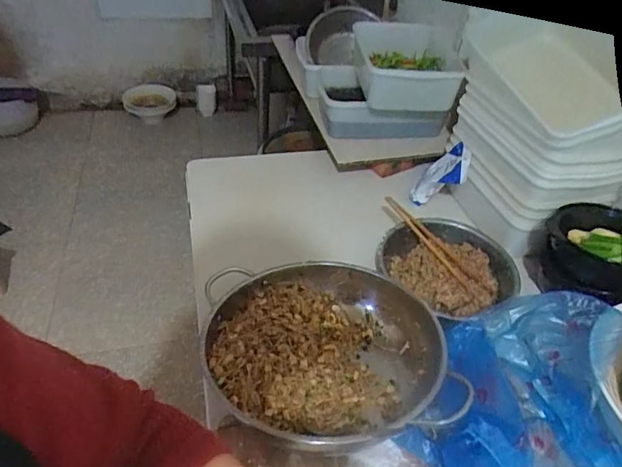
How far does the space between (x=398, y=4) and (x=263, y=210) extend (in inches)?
24.78

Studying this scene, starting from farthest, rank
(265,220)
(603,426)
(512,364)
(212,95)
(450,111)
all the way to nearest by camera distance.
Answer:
(212,95), (265,220), (450,111), (512,364), (603,426)

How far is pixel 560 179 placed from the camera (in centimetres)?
78.8

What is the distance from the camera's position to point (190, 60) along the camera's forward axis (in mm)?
2441

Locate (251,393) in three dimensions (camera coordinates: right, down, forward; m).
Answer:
(-0.075, 0.201, 0.573)

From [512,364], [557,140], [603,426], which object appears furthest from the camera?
[557,140]

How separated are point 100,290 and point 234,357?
132.6cm

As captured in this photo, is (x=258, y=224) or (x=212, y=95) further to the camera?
(x=212, y=95)

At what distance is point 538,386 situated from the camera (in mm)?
646

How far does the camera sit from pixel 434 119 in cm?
105.1

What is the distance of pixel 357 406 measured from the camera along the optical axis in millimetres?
603

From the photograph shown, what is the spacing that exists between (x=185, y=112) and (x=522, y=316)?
2.19 m

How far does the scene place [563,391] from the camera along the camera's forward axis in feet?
2.04

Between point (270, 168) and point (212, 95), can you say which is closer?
point (270, 168)

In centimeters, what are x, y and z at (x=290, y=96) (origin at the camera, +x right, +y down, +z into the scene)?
(-8.3, -54.1, 180.1)

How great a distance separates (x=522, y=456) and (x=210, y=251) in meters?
0.90

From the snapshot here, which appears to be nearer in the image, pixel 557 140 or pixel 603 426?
pixel 603 426

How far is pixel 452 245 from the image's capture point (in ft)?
2.73

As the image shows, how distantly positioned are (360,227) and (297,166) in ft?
0.75

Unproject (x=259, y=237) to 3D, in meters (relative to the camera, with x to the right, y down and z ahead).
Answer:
(-0.137, 0.010, 1.198)

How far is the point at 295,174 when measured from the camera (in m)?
1.10

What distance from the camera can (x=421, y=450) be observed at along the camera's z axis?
56.5 centimetres

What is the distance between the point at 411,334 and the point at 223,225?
0.64m
